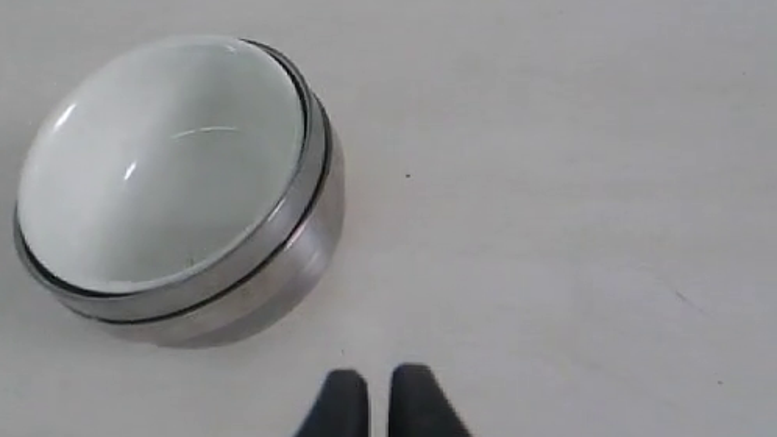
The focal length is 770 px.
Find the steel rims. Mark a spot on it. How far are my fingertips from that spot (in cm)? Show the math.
Where the fingertips would meet: at (375, 422), depth ≈ 12.0 cm
Steel rims: at (290, 267), depth ≈ 31.4 cm
Forward = object depth − fingertip depth = 31.4 − 12.0 = 19.4 cm
Right of the fingertips ≈ -3.5 cm
Down from the fingertips ≈ -1.2 cm
Total distance = √(forward² + right² + down²) = √(19.4² + (-3.5)² + (-1.2)²) = 19.7 cm
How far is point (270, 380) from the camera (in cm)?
34.5
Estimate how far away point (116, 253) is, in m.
0.362
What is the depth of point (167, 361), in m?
0.369
